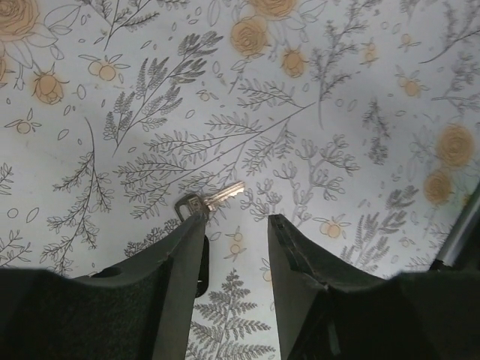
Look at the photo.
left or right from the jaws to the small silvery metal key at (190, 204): left
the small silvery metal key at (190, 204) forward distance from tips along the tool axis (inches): 1.6
